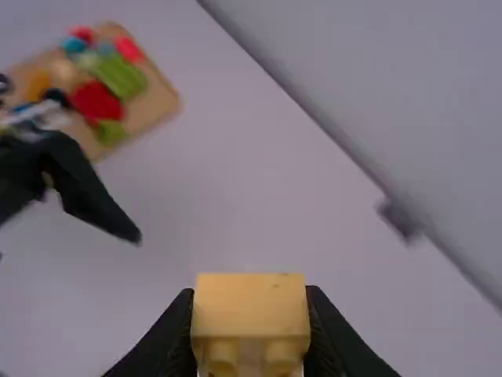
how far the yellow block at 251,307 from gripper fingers 11 mm away.
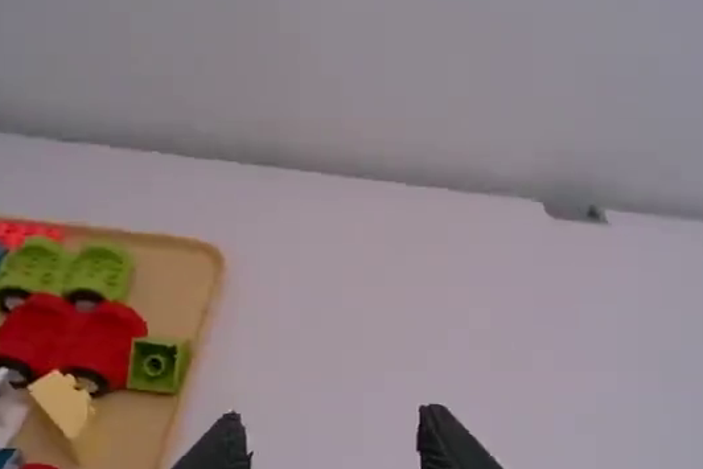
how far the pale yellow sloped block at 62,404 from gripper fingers 265 mm away.
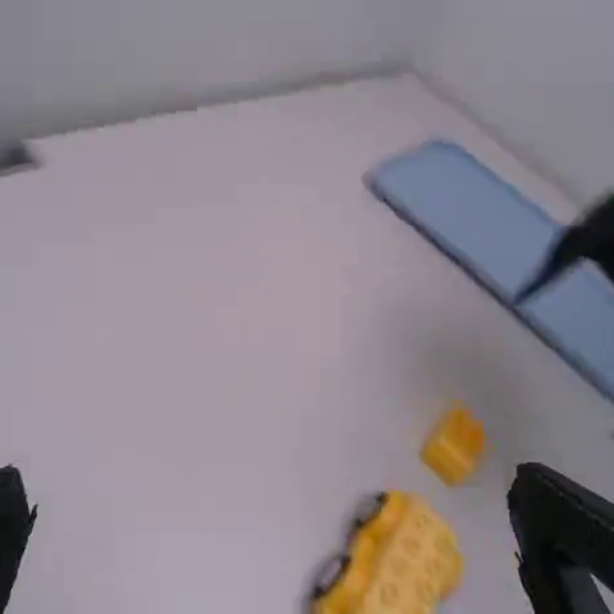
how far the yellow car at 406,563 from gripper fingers 198 mm away.
